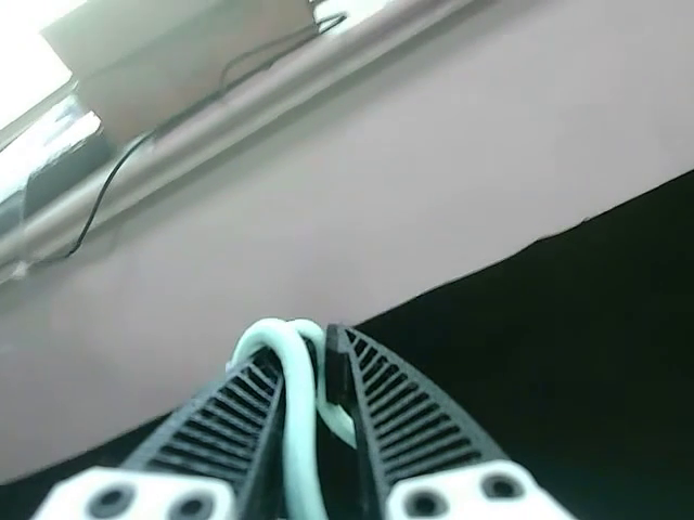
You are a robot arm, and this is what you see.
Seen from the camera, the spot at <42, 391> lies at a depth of 56.2 centimetres.
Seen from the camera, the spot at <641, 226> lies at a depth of 45.3 centimetres.
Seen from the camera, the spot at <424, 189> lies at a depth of 43.2 centimetres.
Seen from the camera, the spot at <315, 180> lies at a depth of 41.9 centimetres.
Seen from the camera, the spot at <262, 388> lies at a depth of 11.2 centimetres.
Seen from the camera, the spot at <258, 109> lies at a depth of 36.1 centimetres.
